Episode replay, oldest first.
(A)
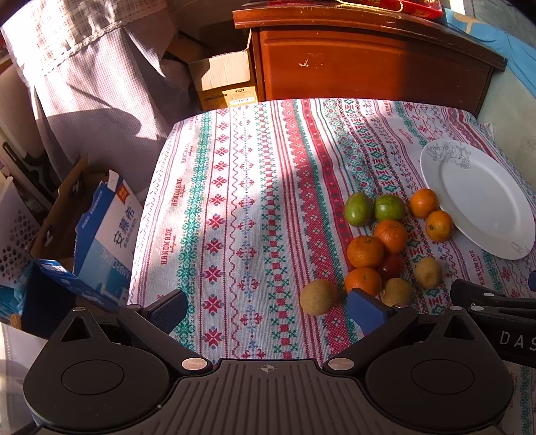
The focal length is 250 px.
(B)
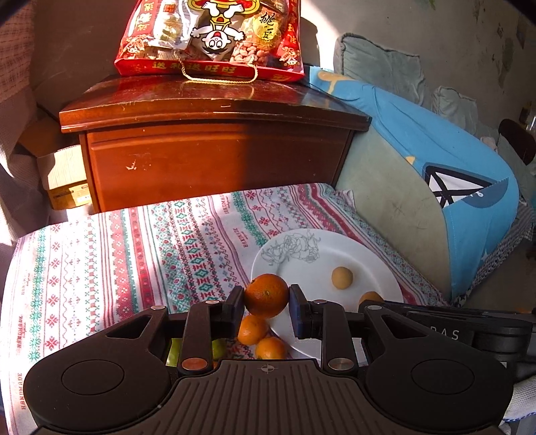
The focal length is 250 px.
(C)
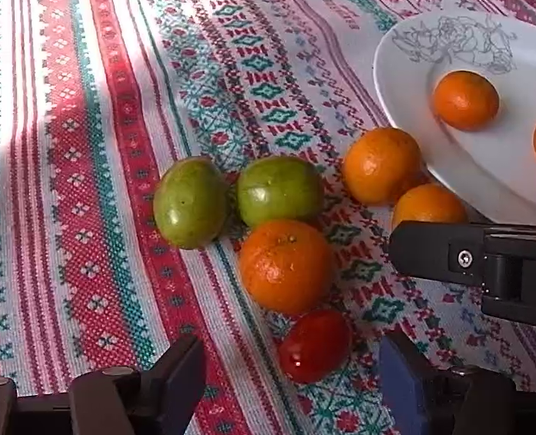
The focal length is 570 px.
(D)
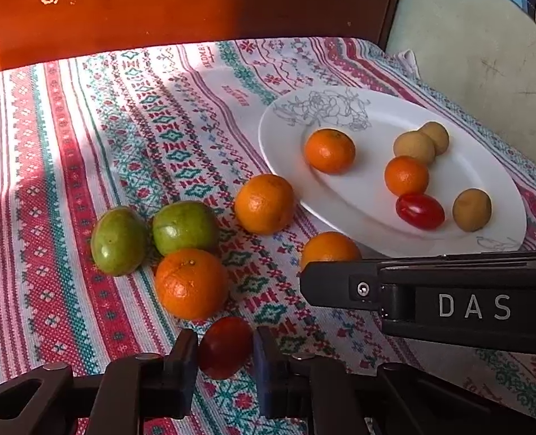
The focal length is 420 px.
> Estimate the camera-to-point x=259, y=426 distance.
approximately 0.154 meters
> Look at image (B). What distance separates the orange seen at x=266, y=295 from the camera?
approximately 0.136 meters
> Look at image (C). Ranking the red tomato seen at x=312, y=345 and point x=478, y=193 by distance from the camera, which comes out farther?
point x=478, y=193
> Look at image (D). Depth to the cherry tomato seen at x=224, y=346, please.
approximately 0.134 meters
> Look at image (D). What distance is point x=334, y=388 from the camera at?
approximately 0.085 meters
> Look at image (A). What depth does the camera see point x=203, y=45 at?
approximately 0.583 meters
